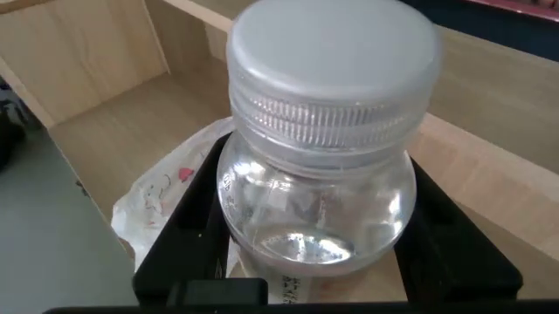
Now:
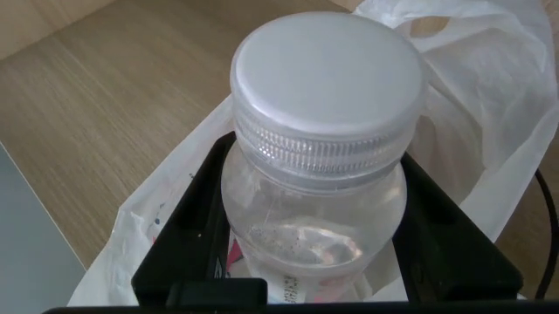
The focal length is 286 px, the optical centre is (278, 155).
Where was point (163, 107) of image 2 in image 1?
[156, 148]
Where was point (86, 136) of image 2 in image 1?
[110, 162]
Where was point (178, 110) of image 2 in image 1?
[164, 149]
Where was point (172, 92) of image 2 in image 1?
[162, 140]
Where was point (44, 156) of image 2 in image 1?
[86, 172]
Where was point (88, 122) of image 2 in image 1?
[112, 154]
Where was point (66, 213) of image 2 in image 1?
[96, 201]
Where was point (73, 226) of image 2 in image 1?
[99, 207]
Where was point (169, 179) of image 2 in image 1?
[150, 175]
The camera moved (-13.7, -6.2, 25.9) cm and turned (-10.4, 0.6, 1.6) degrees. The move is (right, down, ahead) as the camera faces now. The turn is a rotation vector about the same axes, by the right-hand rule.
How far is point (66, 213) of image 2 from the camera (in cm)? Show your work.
In image 1: (96, 201)
Lens distortion: small
Without the rotation = (96, 201) rotated by (10.4, -0.6, -1.6) degrees = (95, 154)
Disparity in y = 154 − 213 = -59 px
Pixels from centre = 154 − 155 = -1 px
Depth = (focal length × move down − pixels from centre × move ahead) ÷ disparity = (286 × (-6.2) − (-1) × 25.9) ÷ (-59) = (-1773.2 − (-25.9)) ÷ (-59) = -1747.3 ÷ (-59) = 29.6 cm
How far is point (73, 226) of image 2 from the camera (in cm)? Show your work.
In image 1: (99, 207)
Lens distortion: small
Without the rotation = (99, 207) rotated by (10.4, -0.6, -1.6) degrees = (99, 160)
Disparity in y = 160 − 226 = -66 px
Pixels from centre = 160 − 155 = 5 px
Depth = (focal length × move down − pixels from centre × move ahead) ÷ disparity = (286 × (-6.2) − 5 × 25.9) ÷ (-66) = (-1773.2 − 129.5) ÷ (-66) = -1902.7 ÷ (-66) = 28.8 cm
